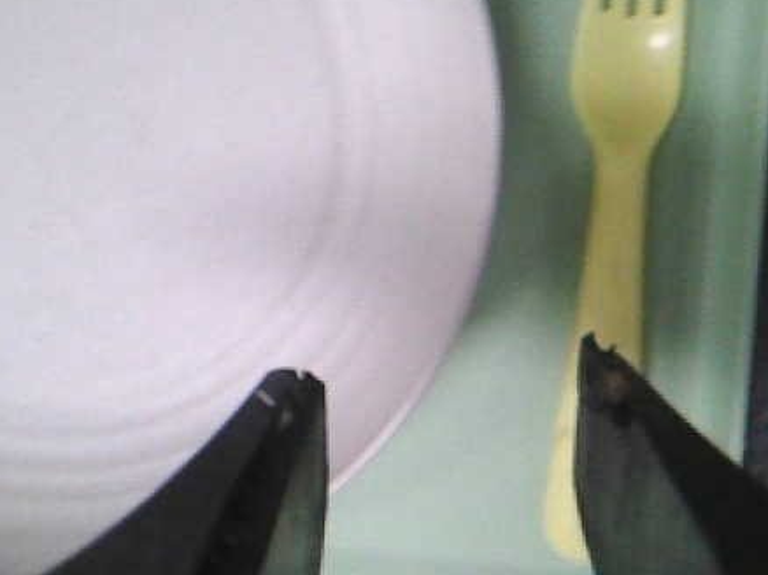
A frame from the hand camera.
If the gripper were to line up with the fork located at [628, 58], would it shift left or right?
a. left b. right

b

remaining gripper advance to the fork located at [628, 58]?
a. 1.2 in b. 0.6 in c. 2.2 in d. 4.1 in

d

